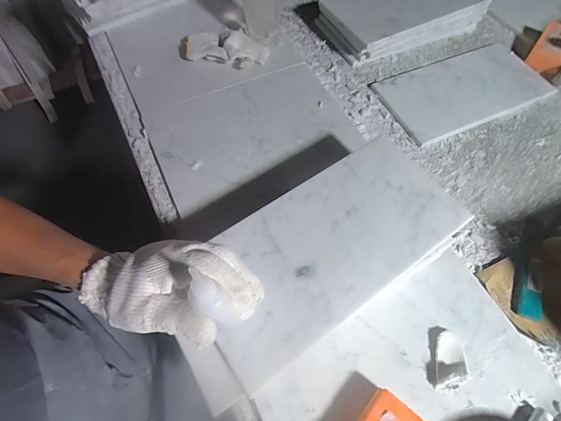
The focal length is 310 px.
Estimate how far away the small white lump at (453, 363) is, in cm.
33.6
